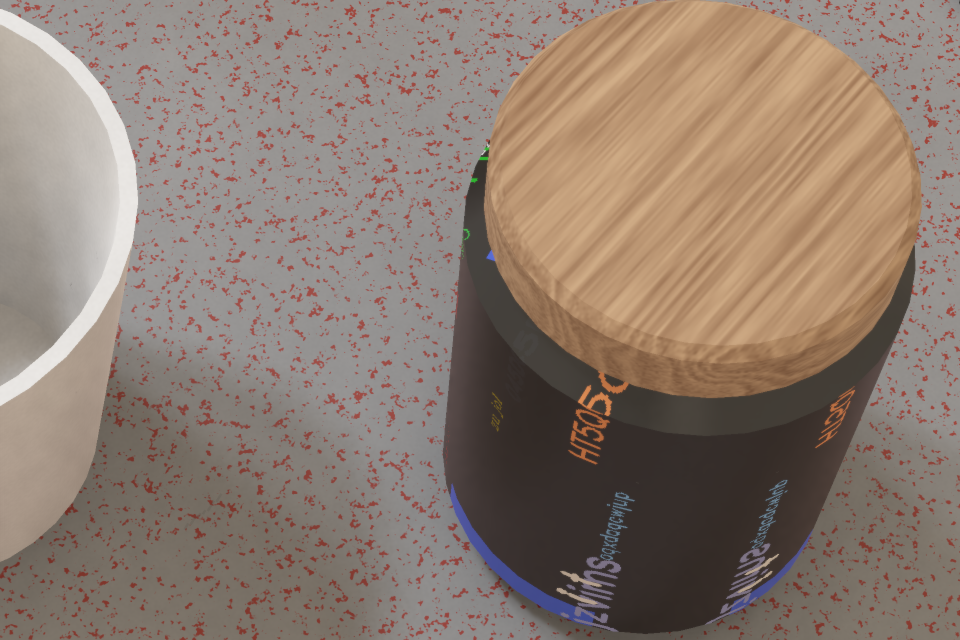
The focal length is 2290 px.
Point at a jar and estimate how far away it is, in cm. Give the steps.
Location: (672, 309)
Edges: (463, 230), (868, 398)
Span in pixels = √((868 - 463)² + (398 - 230)²) = 438 px
Real span ≈ 7.2 cm
Distance = focal length · real span / span in pixels = 2290 · 7.2 / 438 = 37.6 cm
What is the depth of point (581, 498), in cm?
38.6
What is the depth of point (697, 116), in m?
0.365
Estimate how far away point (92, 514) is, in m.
0.441
